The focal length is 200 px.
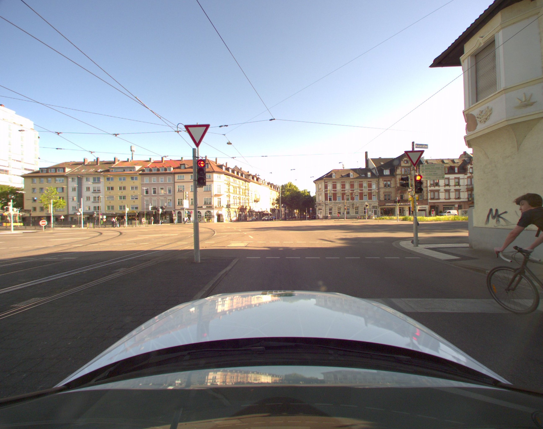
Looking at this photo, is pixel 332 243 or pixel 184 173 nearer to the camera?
pixel 332 243

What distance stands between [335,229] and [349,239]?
6861 millimetres

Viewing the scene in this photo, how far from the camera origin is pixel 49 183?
58.8 meters

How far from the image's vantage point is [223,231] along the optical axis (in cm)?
1857

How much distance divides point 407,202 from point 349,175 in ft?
55.2

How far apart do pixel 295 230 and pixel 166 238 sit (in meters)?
9.84

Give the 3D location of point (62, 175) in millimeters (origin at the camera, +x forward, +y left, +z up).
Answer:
(58188, 60858, 10664)

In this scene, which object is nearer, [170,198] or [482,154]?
[482,154]

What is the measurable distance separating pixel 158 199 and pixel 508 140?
6620 centimetres

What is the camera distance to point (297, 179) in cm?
2360

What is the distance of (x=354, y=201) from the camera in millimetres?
57141

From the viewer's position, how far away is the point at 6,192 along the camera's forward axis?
6472 centimetres

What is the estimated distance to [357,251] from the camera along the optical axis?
8.20m

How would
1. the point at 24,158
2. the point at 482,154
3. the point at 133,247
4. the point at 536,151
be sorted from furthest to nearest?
the point at 24,158, the point at 133,247, the point at 482,154, the point at 536,151

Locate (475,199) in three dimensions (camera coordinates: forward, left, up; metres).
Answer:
(7.49, -7.37, 0.51)

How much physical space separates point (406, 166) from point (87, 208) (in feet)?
301

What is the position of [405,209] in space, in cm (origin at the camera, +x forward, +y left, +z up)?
(5751, -3685, 102)

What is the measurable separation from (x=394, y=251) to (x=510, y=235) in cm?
544

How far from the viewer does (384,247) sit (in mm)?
8893

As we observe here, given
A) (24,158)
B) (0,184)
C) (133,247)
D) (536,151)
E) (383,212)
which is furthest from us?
(24,158)

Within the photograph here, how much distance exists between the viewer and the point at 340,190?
188 ft

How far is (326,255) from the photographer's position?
289 inches

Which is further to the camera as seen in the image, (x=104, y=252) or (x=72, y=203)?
(x=72, y=203)
